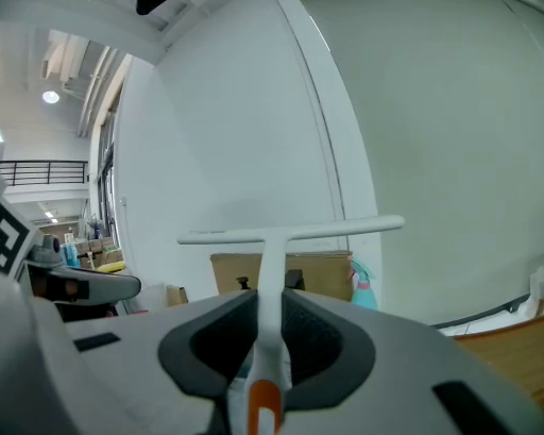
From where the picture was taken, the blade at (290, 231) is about 5.5in away.
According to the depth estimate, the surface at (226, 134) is 25.1in from the camera.
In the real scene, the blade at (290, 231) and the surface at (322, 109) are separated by 19.4in, point to point.
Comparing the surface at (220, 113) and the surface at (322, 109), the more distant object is the surface at (220, 113).
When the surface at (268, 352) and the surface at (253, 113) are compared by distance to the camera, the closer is the surface at (268, 352).
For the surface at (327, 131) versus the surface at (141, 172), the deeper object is the surface at (141, 172).
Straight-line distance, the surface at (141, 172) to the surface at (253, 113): 43.5in.
